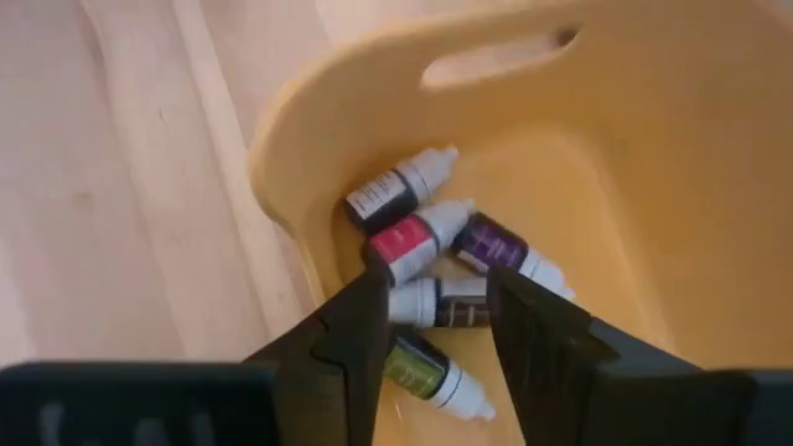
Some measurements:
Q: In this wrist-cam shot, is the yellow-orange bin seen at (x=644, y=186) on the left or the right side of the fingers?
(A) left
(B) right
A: B
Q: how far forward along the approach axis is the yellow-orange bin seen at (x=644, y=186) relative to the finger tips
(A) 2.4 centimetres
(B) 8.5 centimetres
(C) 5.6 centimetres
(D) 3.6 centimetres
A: C
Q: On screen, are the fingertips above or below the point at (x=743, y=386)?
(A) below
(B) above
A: B
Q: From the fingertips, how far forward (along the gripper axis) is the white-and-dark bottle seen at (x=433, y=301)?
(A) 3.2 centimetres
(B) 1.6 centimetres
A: A
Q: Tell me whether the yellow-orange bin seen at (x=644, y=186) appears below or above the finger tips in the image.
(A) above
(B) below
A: A
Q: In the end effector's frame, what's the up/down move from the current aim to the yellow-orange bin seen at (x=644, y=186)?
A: 1.4 centimetres up
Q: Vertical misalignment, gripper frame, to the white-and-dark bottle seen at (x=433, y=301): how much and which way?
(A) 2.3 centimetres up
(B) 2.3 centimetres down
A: B
